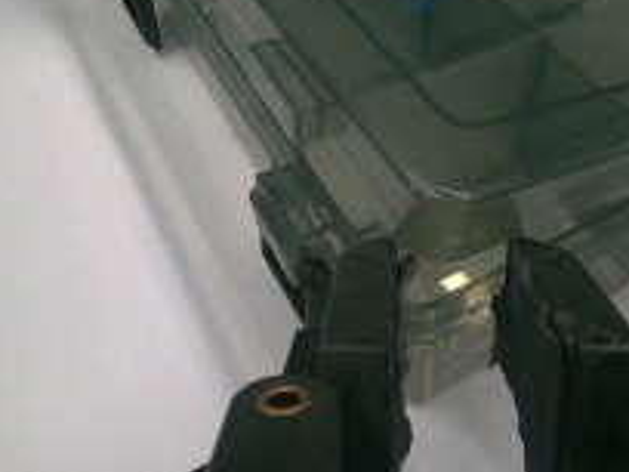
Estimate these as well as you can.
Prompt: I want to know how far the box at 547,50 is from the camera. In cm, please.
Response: 14.5

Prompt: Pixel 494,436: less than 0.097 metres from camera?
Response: No

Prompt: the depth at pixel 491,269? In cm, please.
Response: 9.9

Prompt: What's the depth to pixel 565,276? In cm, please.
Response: 8.4

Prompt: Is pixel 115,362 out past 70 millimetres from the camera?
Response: Yes

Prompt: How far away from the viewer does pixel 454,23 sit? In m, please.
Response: 0.173

